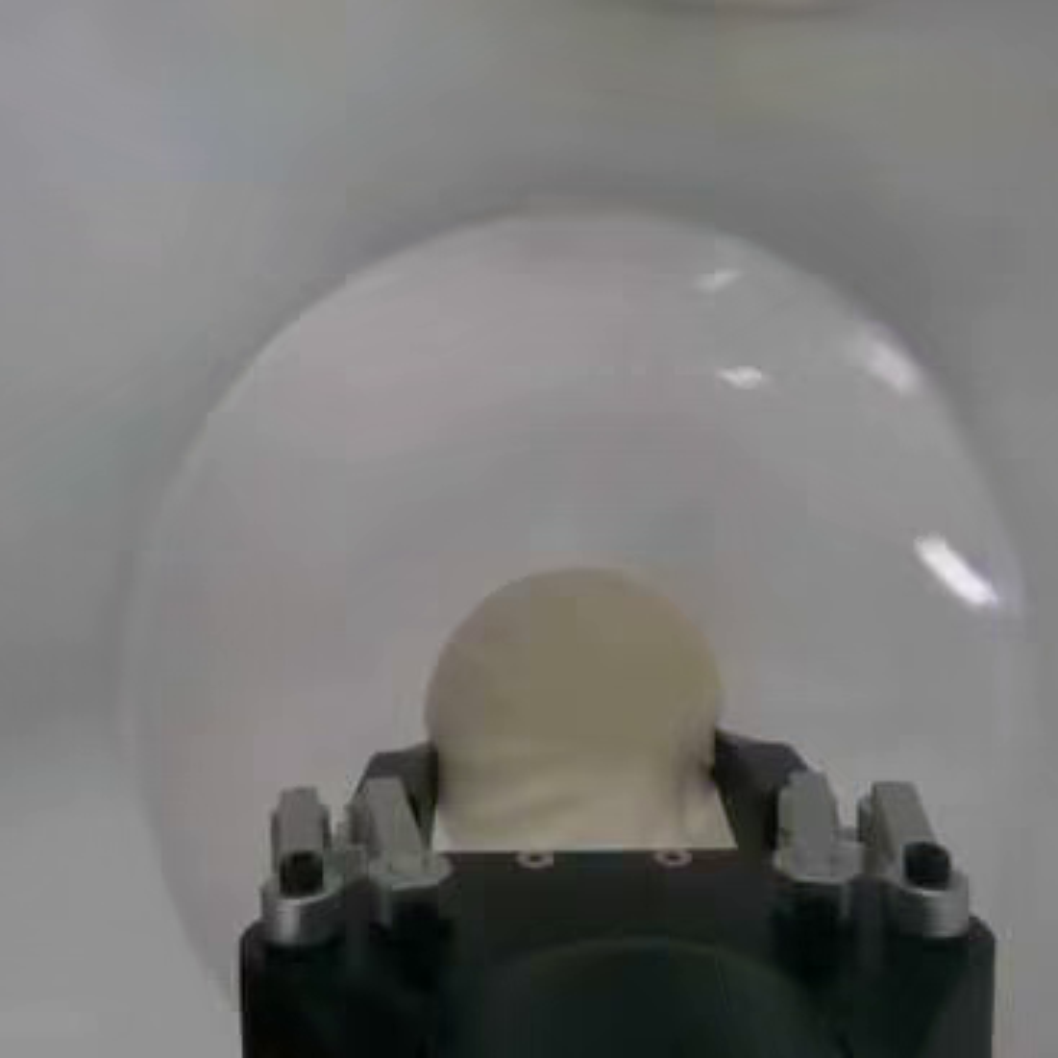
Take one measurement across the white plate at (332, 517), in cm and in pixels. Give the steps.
Physical span ≈ 30.4 cm
Edges: (131, 611), (1011, 553)
Apparent span = √((1011 - 131)² + (611 - 553)²) = 882 px
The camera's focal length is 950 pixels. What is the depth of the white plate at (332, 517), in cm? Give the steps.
Depth = focal length × physical span / apparent span = 950 × 30.4 / 882 = 32.7 cm
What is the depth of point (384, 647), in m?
0.318
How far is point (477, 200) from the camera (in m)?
0.329
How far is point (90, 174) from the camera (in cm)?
30.3
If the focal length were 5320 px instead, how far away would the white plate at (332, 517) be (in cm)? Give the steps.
Depth = focal length × physical span / apparent span = 5320 × 30.4 / 882 = 183.4 cm
